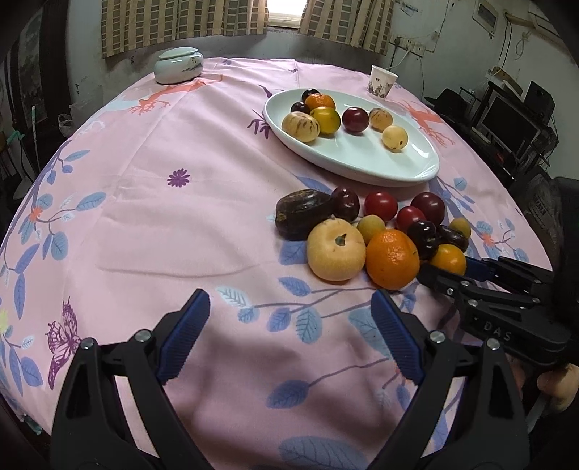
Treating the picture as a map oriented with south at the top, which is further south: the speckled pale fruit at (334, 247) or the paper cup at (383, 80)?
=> the paper cup
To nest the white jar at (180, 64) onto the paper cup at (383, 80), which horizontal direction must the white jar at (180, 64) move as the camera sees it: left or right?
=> right
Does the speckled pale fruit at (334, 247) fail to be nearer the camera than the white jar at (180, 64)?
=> no
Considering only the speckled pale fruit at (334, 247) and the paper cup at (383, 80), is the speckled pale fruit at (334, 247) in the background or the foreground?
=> the foreground
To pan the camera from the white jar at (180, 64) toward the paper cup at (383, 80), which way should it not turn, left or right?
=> left
